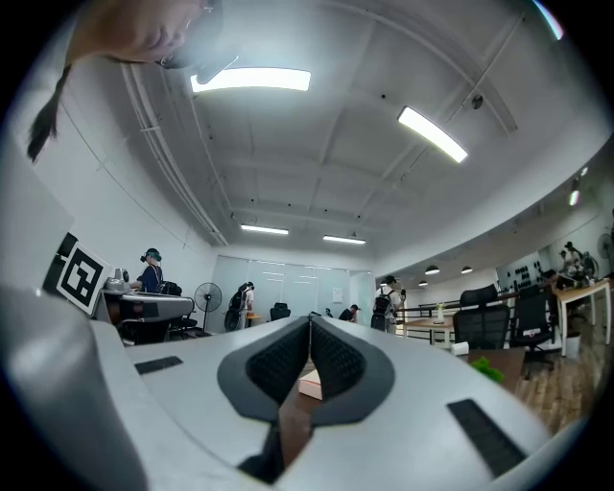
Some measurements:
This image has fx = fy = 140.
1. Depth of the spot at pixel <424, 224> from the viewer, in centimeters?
310.1 cm or so.
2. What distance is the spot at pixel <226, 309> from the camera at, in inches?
I'd say 143.4 in.
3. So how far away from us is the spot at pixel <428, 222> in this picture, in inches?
117.7 in.
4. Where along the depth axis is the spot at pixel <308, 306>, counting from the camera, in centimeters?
Approximately 414.2 cm.
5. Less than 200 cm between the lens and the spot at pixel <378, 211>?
Nope.
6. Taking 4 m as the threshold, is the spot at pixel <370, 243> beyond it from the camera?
Yep.
